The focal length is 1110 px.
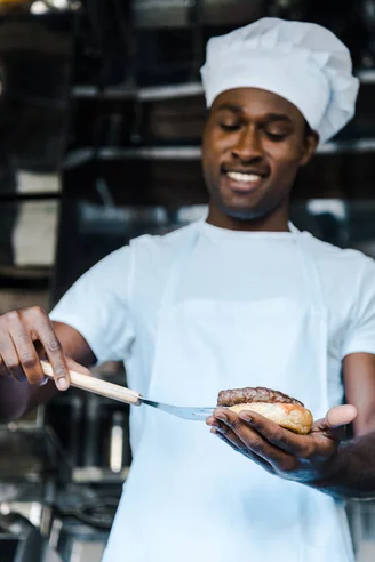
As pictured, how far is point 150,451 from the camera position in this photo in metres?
1.67

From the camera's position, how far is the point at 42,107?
235cm

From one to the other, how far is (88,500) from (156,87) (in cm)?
99

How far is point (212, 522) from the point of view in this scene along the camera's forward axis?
158 centimetres

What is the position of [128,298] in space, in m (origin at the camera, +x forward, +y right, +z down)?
(1.80, -0.10, 0.03)

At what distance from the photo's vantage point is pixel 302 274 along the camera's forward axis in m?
1.82

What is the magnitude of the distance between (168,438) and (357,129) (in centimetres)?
92

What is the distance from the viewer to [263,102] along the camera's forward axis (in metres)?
1.87

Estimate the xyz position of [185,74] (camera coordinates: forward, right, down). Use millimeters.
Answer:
(2269, -3, -422)

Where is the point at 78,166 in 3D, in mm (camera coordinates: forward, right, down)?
(2508, -247, -260)

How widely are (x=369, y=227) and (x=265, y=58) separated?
0.73 meters

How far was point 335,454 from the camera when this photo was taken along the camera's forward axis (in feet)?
4.75

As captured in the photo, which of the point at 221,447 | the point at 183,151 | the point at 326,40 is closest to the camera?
the point at 221,447

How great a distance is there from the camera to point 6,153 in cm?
243

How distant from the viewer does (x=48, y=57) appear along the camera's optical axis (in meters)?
2.30

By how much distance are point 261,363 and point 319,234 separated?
0.83 m

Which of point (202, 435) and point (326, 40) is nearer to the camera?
point (202, 435)

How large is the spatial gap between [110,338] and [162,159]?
28.9 inches

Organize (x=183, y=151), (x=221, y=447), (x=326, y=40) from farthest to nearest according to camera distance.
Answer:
(x=183, y=151), (x=326, y=40), (x=221, y=447)

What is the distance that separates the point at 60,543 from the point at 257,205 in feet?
3.58

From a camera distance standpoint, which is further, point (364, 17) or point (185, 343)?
point (364, 17)

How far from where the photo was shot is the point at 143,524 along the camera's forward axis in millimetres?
1607

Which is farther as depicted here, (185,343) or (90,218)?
(90,218)
